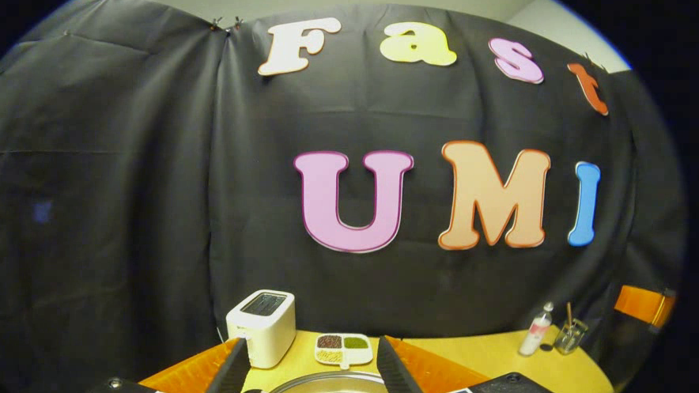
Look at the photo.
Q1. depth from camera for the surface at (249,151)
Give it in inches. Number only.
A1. 28.5

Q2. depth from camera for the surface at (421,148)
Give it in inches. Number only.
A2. 25.1

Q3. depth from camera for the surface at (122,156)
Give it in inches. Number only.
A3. 19.3

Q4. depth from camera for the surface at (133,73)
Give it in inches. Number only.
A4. 18.9

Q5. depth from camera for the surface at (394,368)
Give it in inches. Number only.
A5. 4.0

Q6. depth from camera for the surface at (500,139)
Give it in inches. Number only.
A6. 24.0

